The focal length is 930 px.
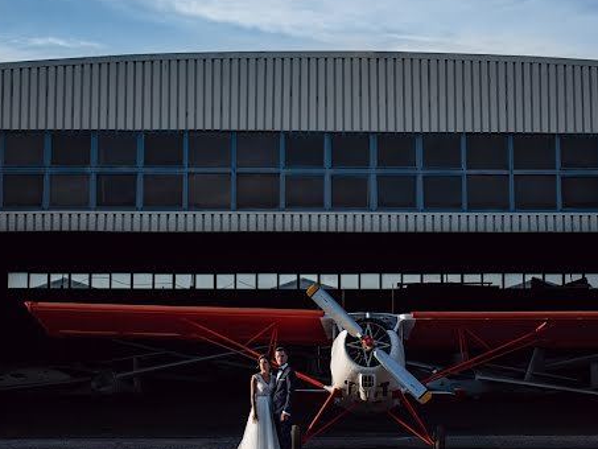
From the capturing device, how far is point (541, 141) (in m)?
17.0

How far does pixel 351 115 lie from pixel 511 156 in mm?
3015

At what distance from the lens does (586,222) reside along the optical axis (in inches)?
657

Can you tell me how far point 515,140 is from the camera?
16978 mm

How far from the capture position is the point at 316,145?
16.9m

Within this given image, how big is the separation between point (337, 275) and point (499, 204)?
13.4 m

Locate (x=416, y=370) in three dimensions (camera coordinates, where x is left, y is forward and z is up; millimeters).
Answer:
(-2873, 22662, -3560)

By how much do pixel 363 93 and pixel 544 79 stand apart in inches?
132

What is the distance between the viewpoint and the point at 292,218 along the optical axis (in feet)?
54.6

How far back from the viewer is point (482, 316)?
1419 cm

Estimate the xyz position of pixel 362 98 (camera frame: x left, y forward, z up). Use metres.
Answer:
(-1.15, 16.91, 2.29)

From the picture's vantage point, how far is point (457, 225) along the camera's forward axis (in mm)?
16691

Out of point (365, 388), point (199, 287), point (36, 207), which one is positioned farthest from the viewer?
point (199, 287)

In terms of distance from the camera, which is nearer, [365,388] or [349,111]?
[365,388]

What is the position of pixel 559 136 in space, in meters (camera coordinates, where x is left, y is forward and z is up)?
(-4.78, 17.00, 1.61)

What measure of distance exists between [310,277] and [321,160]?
13.2 meters

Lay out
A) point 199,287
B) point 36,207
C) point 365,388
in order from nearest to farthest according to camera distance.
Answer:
point 365,388 < point 36,207 < point 199,287

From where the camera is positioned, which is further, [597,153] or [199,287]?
[199,287]

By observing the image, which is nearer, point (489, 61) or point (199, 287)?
point (489, 61)

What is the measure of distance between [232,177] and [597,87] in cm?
688

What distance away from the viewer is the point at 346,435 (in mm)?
17231

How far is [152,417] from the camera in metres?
21.9

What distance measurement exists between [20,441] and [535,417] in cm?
1148
